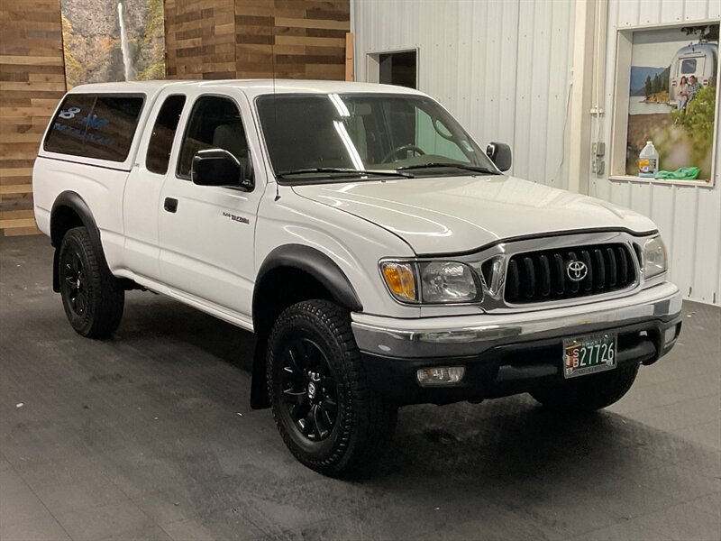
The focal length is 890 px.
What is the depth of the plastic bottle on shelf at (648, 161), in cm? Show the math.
Endpoints: (648, 140), (648, 177)
Physical size ≈ 33.5 cm
Size in the image = 177 − 140 = 37 px
Distance from the camera = focal length × physical size ÷ size in the image = 890 × 33.5 ÷ 37 = 805.8 cm
